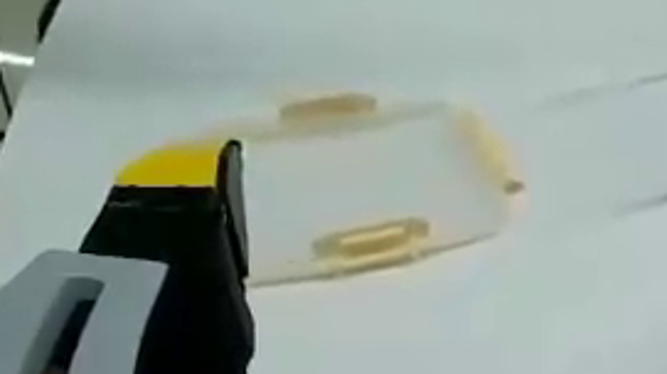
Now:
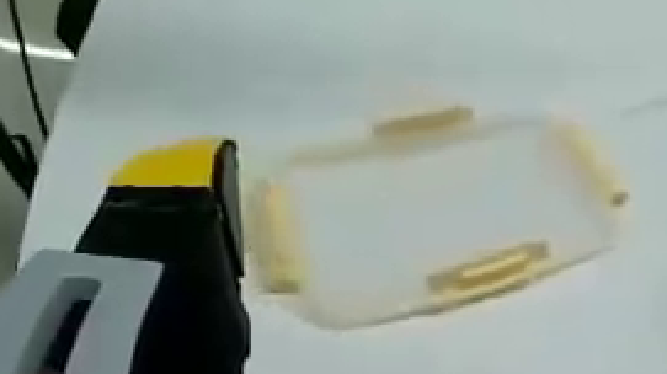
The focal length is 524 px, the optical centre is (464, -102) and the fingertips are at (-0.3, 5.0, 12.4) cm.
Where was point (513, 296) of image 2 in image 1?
[399, 269]
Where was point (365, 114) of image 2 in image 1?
[280, 101]
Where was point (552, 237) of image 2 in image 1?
[434, 216]
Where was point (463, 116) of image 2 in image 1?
[366, 104]
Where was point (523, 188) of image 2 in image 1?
[419, 171]
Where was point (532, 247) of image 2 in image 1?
[412, 222]
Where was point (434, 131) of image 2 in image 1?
[339, 117]
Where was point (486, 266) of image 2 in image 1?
[363, 236]
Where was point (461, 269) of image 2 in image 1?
[339, 237]
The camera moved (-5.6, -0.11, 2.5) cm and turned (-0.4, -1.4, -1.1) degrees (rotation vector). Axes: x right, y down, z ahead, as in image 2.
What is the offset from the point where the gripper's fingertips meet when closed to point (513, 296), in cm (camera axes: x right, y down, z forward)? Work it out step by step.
Same point in image 1: (399, 269)
Lens distortion: too large to triangulate
Estimated depth: about 20.1 cm
Right of the camera: about 2.4 cm
Down from the camera: about 19.5 cm
Offset = (right, down, depth) - fingertips = (2.4, 19.5, 20.1) - (-0.3, 5.0, 12.4) = (2.7, 14.5, 7.7) cm
Between the fingers? no
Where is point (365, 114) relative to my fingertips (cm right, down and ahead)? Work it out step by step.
Same point in image 1: (280, 101)
Lens distortion: too large to triangulate
Estimated depth: about 30.0 cm
Right of the camera: about -6.1 cm
Down from the camera: about 13.3 cm
Offset = (right, down, depth) - fingertips = (-6.1, 13.3, 30.0) - (-0.3, 5.0, 12.4) = (-5.8, 8.3, 17.6) cm
Between the fingers? no
